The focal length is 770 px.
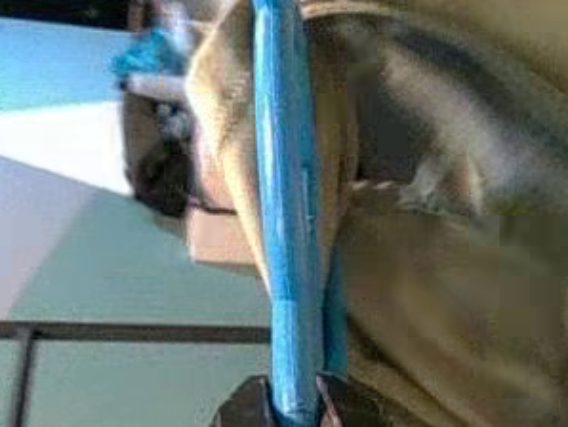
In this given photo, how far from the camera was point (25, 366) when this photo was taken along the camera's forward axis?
2.481 ft

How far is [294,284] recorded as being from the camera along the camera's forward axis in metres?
0.097

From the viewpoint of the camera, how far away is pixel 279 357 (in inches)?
3.72

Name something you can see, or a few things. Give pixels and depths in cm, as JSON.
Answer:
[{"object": "bar", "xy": [283, 233], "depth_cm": 10.0}]

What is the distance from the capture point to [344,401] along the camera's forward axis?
0.288 feet

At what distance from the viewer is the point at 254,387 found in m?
0.095

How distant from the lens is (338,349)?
120mm
